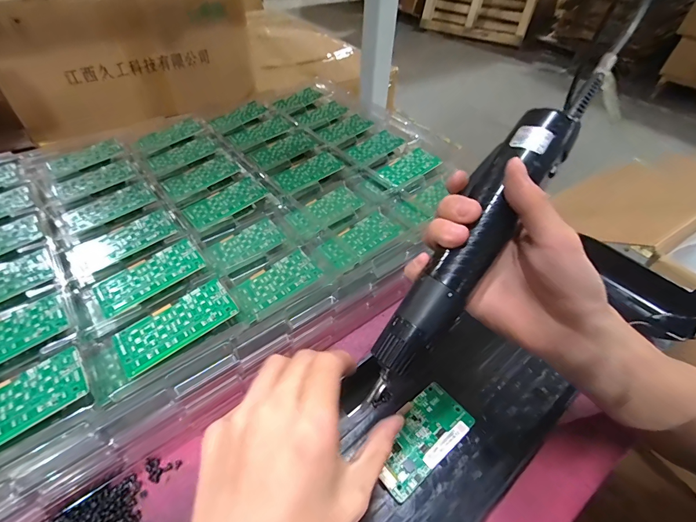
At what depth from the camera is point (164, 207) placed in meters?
0.42

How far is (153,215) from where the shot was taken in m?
0.40

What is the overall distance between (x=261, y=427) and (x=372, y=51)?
24.63 inches

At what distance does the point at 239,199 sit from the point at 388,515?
350 mm

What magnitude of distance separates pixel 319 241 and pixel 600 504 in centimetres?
69.4

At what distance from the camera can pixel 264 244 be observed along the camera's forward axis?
39.2cm

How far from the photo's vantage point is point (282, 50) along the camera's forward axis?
1.58 m

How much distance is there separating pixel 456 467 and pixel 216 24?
103.7 centimetres

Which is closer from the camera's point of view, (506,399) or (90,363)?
(90,363)

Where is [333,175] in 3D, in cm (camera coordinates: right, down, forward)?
(-1.9, -11.7, 48.6)

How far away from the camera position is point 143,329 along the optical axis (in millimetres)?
301

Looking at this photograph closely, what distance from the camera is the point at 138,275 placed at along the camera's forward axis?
13.47 inches

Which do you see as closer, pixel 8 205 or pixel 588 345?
pixel 588 345

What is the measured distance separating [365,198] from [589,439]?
34.7 centimetres

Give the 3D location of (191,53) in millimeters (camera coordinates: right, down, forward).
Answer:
(-391, -519, 888)

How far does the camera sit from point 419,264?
23.7cm

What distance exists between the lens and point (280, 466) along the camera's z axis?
0.542 ft

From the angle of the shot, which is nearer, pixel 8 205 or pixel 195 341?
pixel 195 341

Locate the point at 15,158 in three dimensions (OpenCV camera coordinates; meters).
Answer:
(-0.448, -0.139, 0.481)

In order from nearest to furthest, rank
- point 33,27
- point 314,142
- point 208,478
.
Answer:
1. point 208,478
2. point 314,142
3. point 33,27

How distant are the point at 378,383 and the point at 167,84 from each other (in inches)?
38.73

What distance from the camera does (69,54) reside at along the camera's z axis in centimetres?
76.2

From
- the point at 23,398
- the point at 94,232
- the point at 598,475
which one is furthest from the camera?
the point at 94,232
